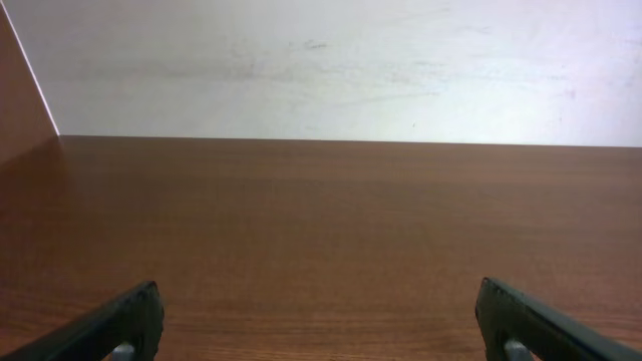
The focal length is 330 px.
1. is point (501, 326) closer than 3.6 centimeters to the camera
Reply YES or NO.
NO
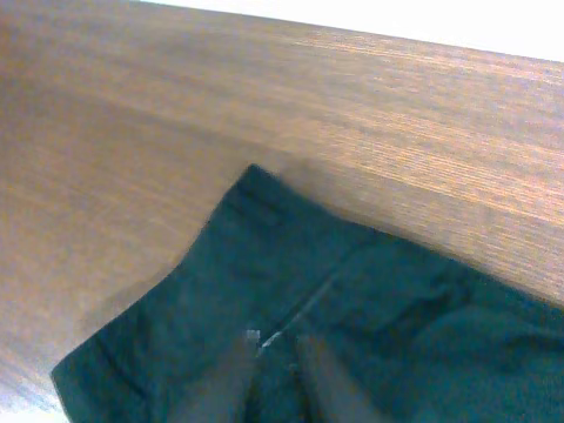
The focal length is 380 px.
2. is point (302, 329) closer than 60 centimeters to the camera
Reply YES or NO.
YES
